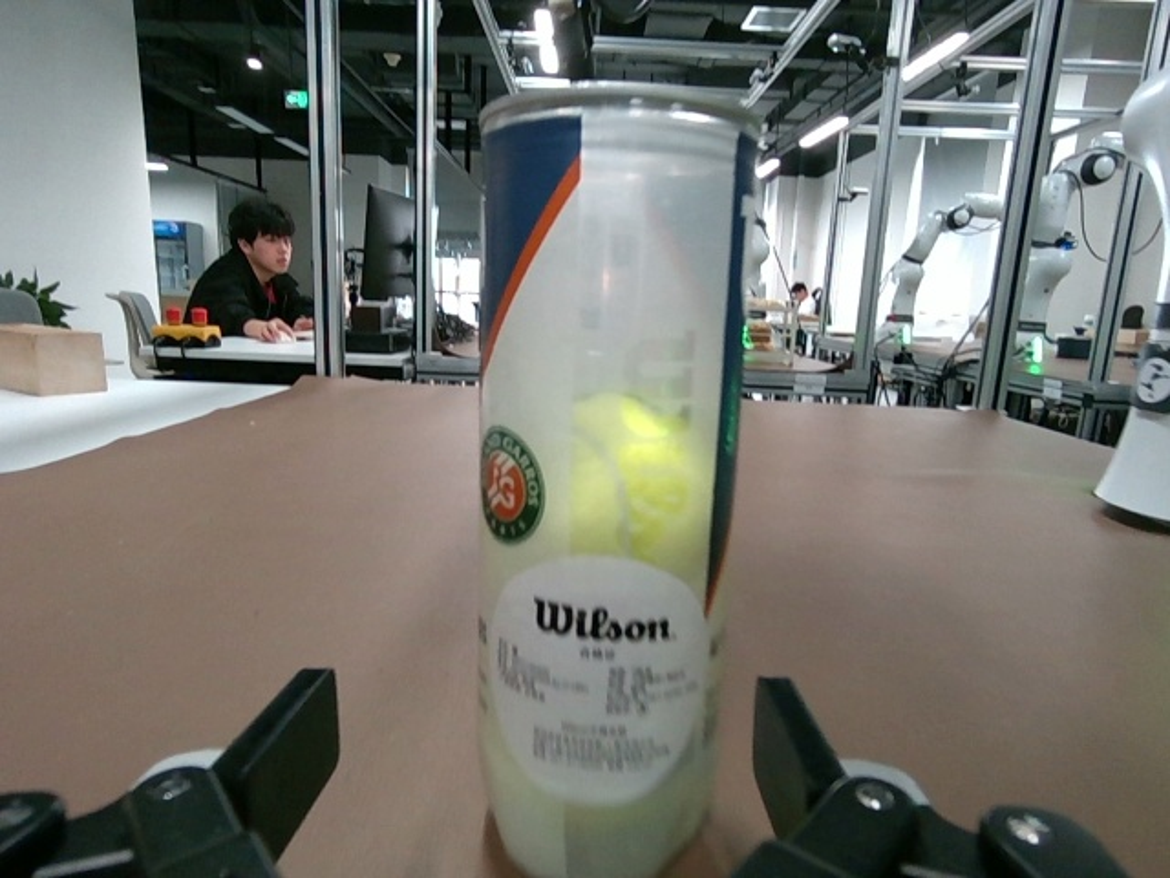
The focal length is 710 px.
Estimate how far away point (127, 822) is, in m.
0.098
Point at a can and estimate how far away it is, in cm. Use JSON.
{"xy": [618, 205], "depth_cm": 15.8}
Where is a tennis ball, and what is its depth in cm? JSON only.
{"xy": [640, 485], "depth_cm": 17.3}
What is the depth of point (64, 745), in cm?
25.8
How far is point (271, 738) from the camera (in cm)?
12.1
